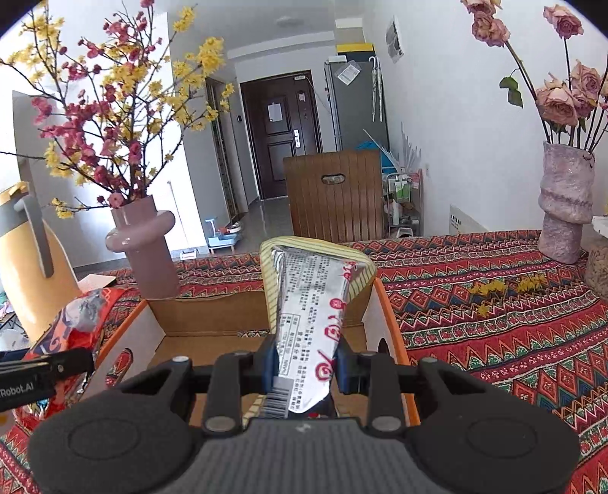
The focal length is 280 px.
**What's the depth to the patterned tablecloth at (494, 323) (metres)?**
0.31

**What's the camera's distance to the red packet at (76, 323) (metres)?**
0.16

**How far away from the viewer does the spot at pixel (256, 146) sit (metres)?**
4.36

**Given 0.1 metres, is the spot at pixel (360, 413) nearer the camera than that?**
nope

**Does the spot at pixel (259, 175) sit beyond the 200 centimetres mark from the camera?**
yep

